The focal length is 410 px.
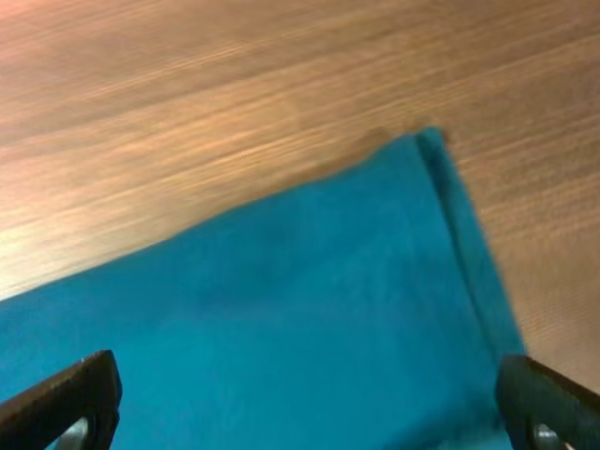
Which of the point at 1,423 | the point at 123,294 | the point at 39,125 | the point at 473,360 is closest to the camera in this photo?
the point at 1,423

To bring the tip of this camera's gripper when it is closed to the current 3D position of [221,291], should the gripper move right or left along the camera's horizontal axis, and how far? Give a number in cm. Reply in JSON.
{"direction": "left", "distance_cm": 4.6}

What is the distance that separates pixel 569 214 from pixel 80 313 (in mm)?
269

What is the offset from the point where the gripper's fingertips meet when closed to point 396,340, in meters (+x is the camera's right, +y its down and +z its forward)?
(0.045, 0.024, 0.110)

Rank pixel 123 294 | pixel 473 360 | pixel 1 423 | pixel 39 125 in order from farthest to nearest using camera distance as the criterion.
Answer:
pixel 39 125
pixel 123 294
pixel 473 360
pixel 1 423

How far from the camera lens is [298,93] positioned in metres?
0.240

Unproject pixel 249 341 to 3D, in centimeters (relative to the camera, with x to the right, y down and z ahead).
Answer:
(-2.6, 6.1, 21.2)

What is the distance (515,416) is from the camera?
8.6cm

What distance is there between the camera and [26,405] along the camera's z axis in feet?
0.223

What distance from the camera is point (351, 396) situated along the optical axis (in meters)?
0.201

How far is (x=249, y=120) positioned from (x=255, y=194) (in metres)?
0.045

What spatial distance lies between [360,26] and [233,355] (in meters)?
0.204

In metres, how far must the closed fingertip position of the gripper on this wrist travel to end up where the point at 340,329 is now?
0.117

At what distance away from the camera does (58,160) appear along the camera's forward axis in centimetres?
24.7

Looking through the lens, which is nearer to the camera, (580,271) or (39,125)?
(580,271)

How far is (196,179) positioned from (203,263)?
0.049m

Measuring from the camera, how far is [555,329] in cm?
19.7

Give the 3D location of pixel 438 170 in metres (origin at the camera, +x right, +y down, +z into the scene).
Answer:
(0.076, -0.030, 0.220)

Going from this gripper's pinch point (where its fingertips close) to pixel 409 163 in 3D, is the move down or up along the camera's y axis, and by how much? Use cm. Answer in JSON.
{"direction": "up", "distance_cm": 6.9}

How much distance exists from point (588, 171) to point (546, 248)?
5.0cm

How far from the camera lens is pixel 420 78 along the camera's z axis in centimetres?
23.3

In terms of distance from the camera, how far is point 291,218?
22.4 centimetres

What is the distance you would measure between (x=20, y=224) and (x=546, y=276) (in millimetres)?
293

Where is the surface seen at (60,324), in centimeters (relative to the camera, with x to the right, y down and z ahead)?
(-13.0, 5.4, 22.5)

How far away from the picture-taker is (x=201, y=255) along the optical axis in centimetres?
22.5

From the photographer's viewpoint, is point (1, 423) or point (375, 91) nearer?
point (1, 423)
